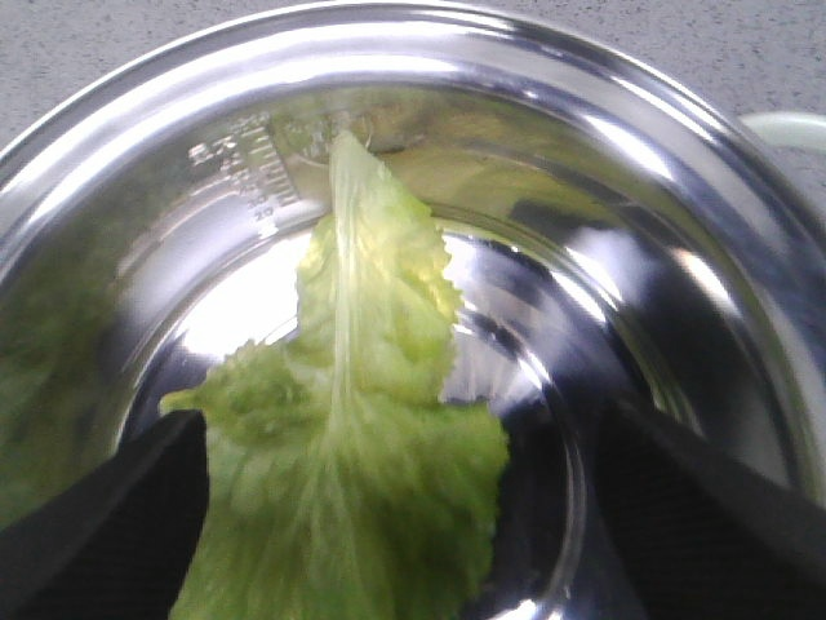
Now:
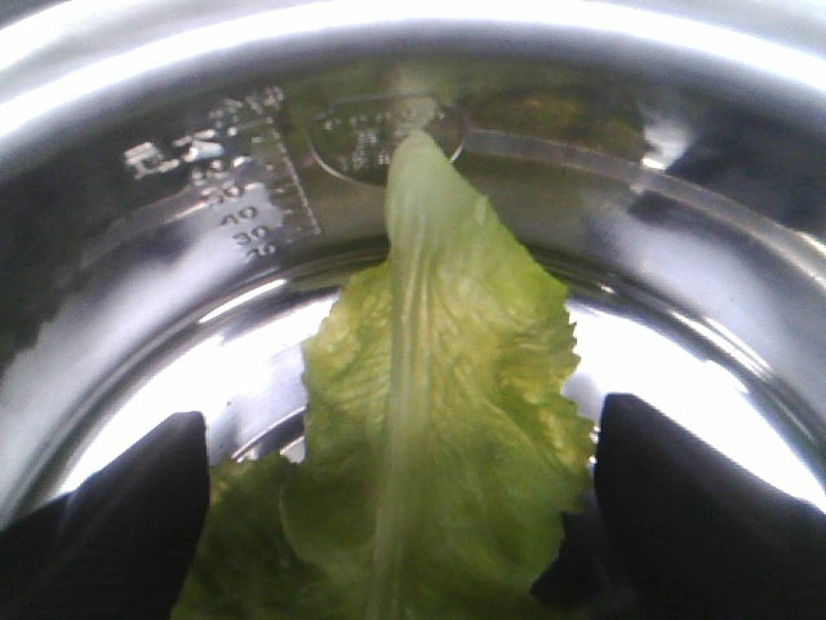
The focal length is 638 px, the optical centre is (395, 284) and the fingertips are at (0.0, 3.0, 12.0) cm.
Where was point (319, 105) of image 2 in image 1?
[288, 119]
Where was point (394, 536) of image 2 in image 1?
[343, 353]
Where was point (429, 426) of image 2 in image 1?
[359, 291]
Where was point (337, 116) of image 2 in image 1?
[298, 125]
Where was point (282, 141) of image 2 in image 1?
[270, 140]
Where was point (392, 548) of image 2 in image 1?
[343, 359]
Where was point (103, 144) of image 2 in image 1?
[177, 145]
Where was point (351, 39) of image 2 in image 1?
[303, 82]
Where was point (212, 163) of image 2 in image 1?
[233, 154]
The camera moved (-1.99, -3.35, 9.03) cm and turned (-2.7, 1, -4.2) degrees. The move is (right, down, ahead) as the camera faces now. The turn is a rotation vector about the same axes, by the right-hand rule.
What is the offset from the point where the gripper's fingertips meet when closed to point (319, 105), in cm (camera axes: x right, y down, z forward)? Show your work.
Same point in image 1: (288, 119)
Lens distortion: small
Without the rotation = (288, 119) rotated by (2.7, -1, 4.2) degrees = (289, 78)
Shift in x = 289 − 319 = -30 px
Pixels from centre = 289 − 395 = -106 px
Depth = (focal length × move right − pixels from centre × move ahead) / shift = (638 × (-1.99) − (-106) × 9.03) / (-30) = (-1269.62 − (-957.18)) / (-30) = -312.44 / (-30) = 10.4 cm
Right of the camera = (x − centre x) × depth / focal length = (319 − 395) × 10.4 / 638 = -1.2 cm
Down from the camera = (y − centre y) × depth / focal length = (105 − 284) × 10.4 / 638 = -2.9 cm
Offset = (right, down, depth) − fingertips = (-1.2, -2.9, 10.4) − (0.0, 3.0, 12.0) = (-1.2, -5.9, -1.6) cm
Between the fingers? no
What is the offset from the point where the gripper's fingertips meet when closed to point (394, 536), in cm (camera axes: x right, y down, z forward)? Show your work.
Same point in image 1: (343, 353)
Lens distortion: small
Without the rotation = (343, 353) rotated by (2.7, -1, 4.2) degrees = (328, 318)
Shift in y = 318 − 536 = -218 px
Pixels from centre = 318 − 284 = 34 px
Depth = (focal length × move down − pixels from centre × move ahead) / shift = (638 × (-3.35) − 34 × 9.03) / (-218) = (-2137.3 − 307.02) / (-218) = -2444.32 / (-218) = 11.2 cm
Right of the camera = (x − centre x) × depth / focal length = (394 − 395) × 11.2 / 638 = 0.0 cm
Down from the camera = (y − centre y) × depth / focal length = (536 − 284) × 11.2 / 638 = 4.4 cm
Offset = (right, down, depth) − fingertips = (0.0, 4.4, 11.2) − (0.0, 3.0, 12.0) = (0.0, 1.4, -0.8) cm
Between the fingers? yes
